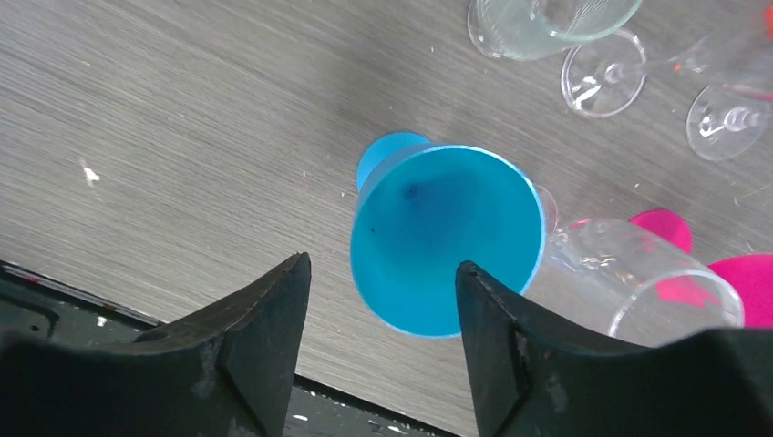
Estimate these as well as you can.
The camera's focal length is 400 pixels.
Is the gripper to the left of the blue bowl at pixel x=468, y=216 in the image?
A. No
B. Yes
B. Yes
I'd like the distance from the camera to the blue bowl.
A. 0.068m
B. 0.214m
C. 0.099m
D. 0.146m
B. 0.214m
